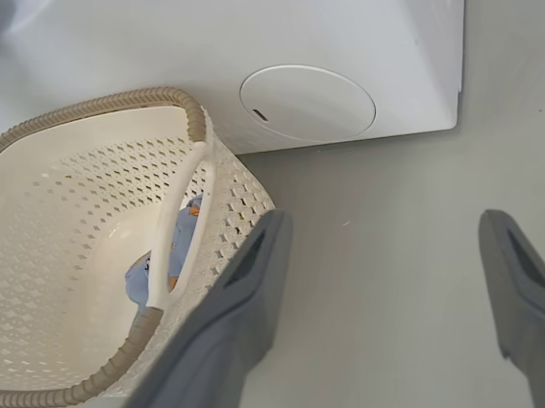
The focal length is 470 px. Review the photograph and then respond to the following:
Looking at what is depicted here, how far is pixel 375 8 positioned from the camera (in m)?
0.251

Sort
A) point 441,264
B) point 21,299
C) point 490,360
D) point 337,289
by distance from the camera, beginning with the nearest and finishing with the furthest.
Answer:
point 490,360, point 441,264, point 337,289, point 21,299

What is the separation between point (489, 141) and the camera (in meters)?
0.353

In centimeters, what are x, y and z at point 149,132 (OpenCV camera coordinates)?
(-10.3, -6.3, 42.6)

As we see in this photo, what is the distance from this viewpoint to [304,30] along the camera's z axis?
28.2cm

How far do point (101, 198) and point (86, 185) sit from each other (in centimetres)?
2.4

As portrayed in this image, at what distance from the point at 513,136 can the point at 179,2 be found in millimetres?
262

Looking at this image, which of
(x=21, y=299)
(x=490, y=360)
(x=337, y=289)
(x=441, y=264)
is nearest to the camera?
(x=490, y=360)

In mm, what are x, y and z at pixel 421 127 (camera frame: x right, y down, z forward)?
(119, -61, 363)

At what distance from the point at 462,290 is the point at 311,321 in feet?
0.403

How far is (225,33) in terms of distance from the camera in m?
0.302

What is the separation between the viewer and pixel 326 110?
0.368 metres

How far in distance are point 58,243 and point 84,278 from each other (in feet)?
0.152

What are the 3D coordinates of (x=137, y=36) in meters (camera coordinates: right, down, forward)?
(-0.089, -0.113, 0.325)

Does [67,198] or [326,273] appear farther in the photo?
[67,198]

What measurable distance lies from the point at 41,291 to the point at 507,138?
0.467 m

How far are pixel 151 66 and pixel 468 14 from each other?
0.289 metres

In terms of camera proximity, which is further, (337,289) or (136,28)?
(337,289)

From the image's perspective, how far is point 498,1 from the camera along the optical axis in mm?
395

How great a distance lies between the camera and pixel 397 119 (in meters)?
0.359

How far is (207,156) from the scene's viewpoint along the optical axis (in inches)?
12.72

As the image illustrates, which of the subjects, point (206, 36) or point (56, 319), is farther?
point (56, 319)

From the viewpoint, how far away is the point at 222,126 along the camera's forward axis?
42.4 cm
